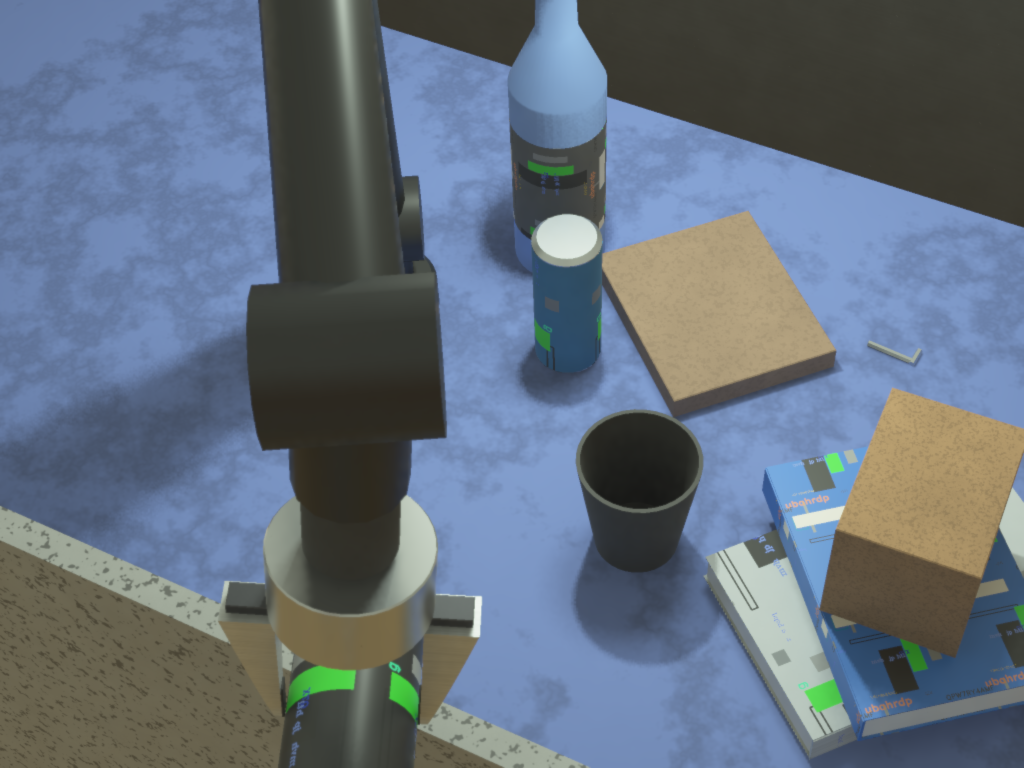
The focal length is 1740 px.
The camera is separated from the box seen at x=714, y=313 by 1.4 metres.
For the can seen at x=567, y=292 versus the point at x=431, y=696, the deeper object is the can seen at x=567, y=292.
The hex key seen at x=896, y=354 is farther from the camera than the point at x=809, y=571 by 0.2 metres.
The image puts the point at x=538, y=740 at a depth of 1.2 metres.
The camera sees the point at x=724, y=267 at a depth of 1.4 metres.
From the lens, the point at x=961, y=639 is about 1.1 metres away.
